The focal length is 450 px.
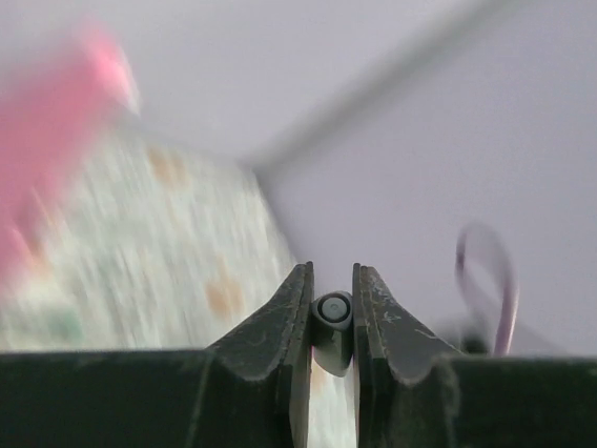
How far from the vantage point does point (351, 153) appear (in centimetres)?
80.3

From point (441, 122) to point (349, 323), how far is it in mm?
688

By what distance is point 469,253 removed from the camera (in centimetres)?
68.7

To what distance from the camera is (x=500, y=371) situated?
3.1 cm

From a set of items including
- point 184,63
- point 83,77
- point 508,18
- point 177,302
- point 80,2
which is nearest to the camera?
point 83,77

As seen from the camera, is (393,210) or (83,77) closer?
(83,77)

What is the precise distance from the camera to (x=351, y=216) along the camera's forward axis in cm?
79.1

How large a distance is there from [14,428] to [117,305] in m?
0.445

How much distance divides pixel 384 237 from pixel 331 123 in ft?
0.740

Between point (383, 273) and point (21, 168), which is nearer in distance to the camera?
point (21, 168)

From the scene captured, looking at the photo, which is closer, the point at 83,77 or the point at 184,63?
the point at 83,77

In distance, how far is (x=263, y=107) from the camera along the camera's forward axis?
708mm

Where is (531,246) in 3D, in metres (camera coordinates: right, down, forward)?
(0.350, 0.034, 0.645)

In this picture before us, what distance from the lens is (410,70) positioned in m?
0.761

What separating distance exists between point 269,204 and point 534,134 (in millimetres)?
479

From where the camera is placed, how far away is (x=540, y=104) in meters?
0.656

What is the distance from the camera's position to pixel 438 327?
699 mm

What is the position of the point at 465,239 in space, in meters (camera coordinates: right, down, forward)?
(0.265, 0.024, 0.693)

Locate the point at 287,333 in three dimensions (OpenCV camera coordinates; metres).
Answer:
(-0.002, 0.021, 0.088)

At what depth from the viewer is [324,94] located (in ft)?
2.445

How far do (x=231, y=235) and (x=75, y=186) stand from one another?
9.67 inches

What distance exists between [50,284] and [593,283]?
2.159ft

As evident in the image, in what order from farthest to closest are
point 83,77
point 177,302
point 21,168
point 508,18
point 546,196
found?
point 508,18 → point 546,196 → point 177,302 → point 21,168 → point 83,77
